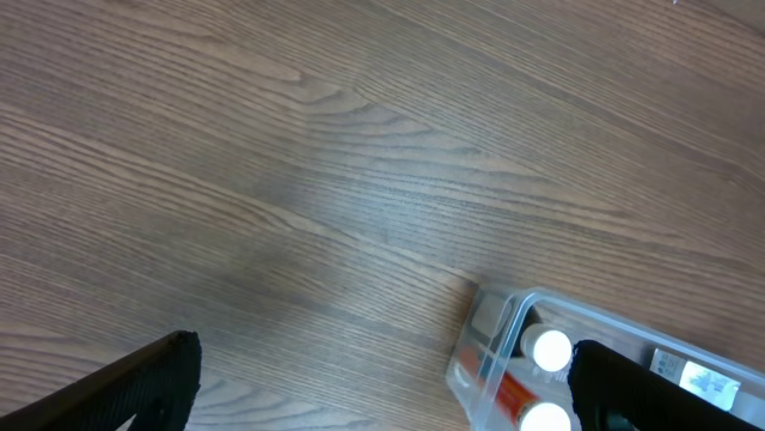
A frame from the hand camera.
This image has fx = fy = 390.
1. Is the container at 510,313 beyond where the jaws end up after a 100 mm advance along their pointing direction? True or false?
true
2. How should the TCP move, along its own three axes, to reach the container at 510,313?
102 mm to the right, then 135 mm down, then 176 mm forward
